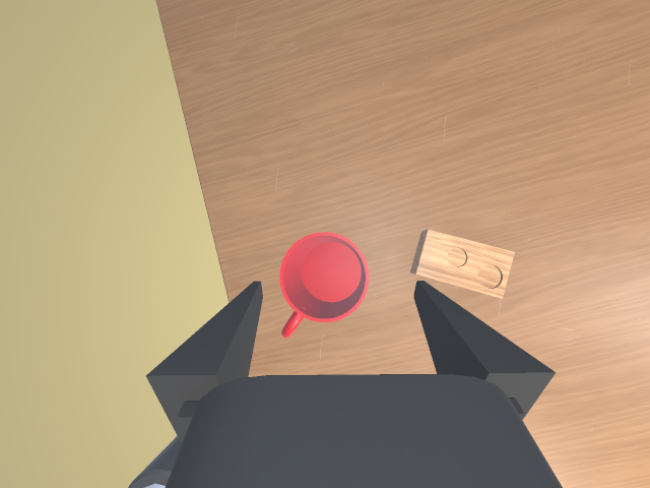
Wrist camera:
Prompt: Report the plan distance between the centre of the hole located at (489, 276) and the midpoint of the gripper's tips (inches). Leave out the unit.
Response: 5.9

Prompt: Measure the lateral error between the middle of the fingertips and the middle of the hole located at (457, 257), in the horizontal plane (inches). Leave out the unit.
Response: 4.7

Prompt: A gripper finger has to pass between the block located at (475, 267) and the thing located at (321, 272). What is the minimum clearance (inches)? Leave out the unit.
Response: 2.1

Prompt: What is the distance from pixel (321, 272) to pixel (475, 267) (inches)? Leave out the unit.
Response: 6.5

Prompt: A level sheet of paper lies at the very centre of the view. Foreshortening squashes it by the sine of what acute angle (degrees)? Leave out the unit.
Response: 84

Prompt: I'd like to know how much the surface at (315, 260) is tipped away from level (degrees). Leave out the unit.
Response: 0

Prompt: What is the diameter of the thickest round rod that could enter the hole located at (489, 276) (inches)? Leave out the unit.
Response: 1.0

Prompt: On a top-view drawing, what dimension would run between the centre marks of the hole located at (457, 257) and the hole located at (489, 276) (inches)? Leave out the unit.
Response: 1.5

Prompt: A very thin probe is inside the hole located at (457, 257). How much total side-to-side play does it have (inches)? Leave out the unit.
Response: 0.8

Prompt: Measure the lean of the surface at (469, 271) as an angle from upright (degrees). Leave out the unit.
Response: 90

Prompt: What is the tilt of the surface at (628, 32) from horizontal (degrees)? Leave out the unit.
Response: 0

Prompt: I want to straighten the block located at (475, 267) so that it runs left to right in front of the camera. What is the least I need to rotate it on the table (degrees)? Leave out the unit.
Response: 16

